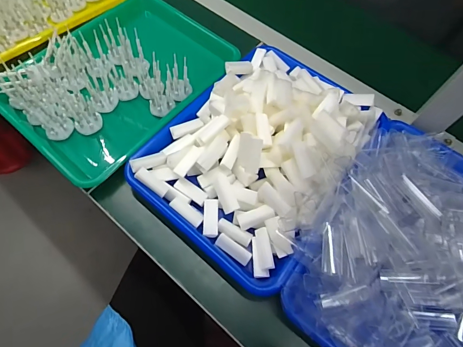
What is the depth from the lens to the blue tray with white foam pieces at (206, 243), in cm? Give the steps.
Edge pixels: (340, 84), (192, 249)
Real span across the view ≈ 30.9 cm
Span in pixels = √((340 − 192)² + (249 − 84)²) = 222 px
Focal length ≈ 330 px
Distance = focal length × real span / span in pixels = 330 × 30.9 / 222 = 45.9 cm
